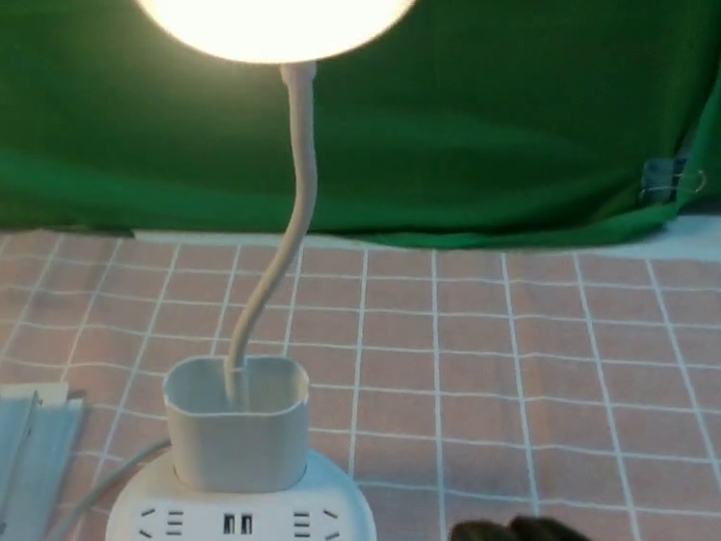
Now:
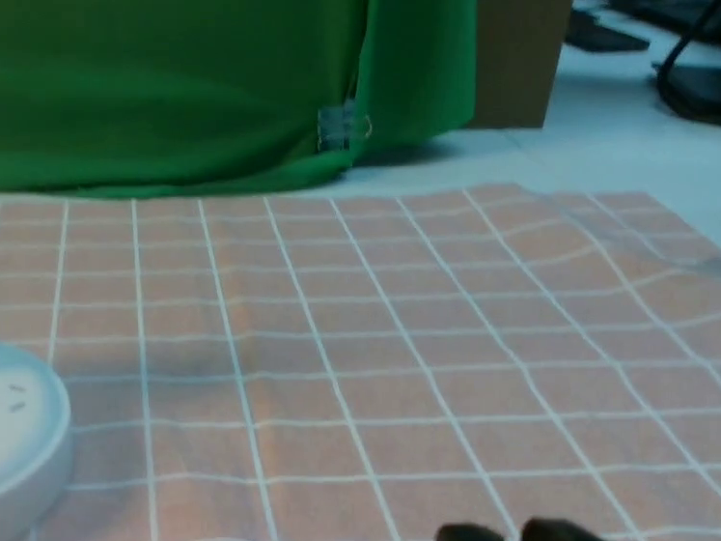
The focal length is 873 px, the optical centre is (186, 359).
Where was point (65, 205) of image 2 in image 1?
[364, 254]
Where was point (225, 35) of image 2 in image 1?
[551, 92]
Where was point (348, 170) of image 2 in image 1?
[671, 220]
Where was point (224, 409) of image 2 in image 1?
hidden
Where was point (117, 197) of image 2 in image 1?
[417, 247]
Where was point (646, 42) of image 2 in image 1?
out of view
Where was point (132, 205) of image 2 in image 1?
[433, 258]
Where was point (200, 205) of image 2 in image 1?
[504, 262]
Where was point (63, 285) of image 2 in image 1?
[362, 362]
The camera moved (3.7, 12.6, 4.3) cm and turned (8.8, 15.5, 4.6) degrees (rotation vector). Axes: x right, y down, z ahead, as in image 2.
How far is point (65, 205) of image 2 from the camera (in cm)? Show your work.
In image 1: (364, 254)
Lens distortion: small
Without the rotation = (364, 254) rotated by (-8.8, -15.5, -4.6) degrees = (121, 386)
Shift in y = 386 - 205 = 181 px
Pixels from centre = 386 - 359 = 27 px
Depth = (focal length · move down - pixels from centre · move ahead) / shift = (873 · 12.6 - 27 · 4.3) / 181 = (10999.8 - 116.1) / 181 = 10883.7 / 181 = 60.1 cm
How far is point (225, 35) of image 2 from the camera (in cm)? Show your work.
In image 1: (551, 92)
Lens distortion: small
Without the rotation = (551, 92) rotated by (-8.8, -15.5, -4.6) degrees = (274, 230)
Shift in y = 230 - 35 = 195 px
Pixels from centre = 230 - 359 = -129 px
Depth = (focal length · move down - pixels from centre · move ahead) / shift = (873 · 12.6 - (-129) · 4.3) / 195 = (10999.8 - (-554.7)) / 195 = 11554.5 / 195 = 59.3 cm
